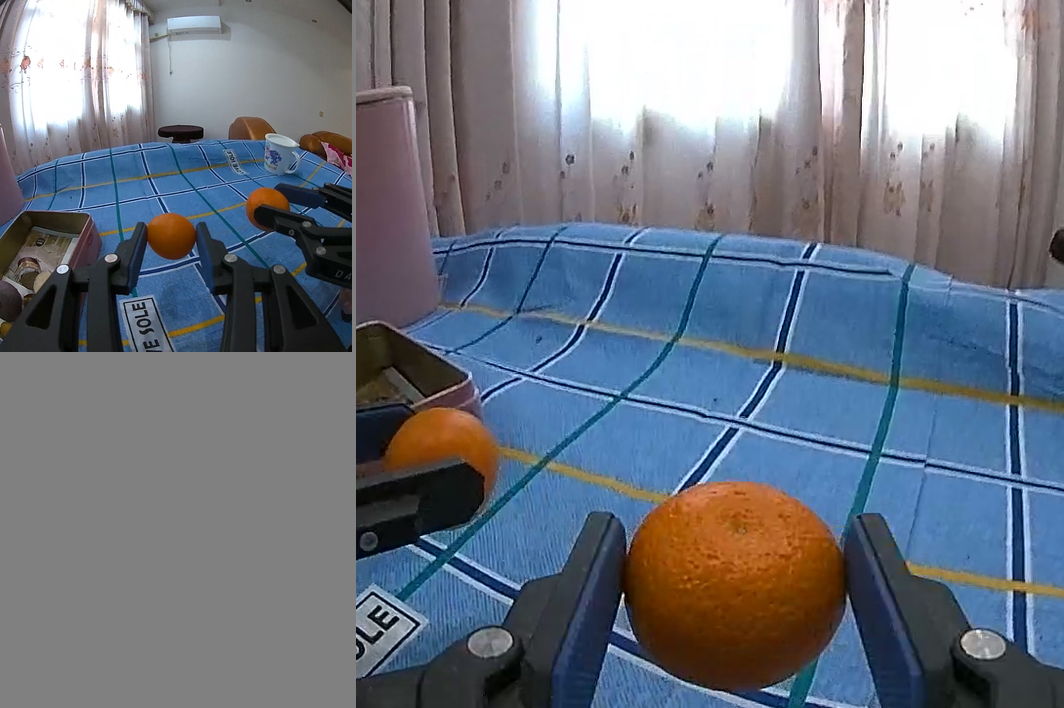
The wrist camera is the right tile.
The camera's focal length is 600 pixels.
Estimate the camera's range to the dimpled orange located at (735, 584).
It's 10.3 centimeters away.
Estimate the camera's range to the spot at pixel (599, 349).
It's 42.9 centimeters away.
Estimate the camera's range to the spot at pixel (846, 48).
It's 139.5 centimeters away.
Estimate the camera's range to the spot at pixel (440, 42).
It's 91.4 centimeters away.
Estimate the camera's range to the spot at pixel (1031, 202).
It's 207.0 centimeters away.
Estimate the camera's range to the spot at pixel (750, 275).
It's 44.1 centimeters away.
